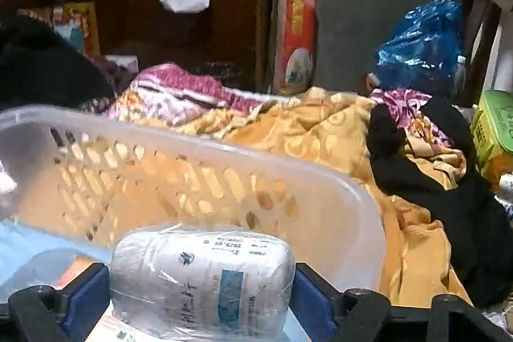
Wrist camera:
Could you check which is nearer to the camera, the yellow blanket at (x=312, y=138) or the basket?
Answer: basket
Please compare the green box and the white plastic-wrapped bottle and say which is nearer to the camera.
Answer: white plastic-wrapped bottle
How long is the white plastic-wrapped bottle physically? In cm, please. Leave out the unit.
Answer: 6.1
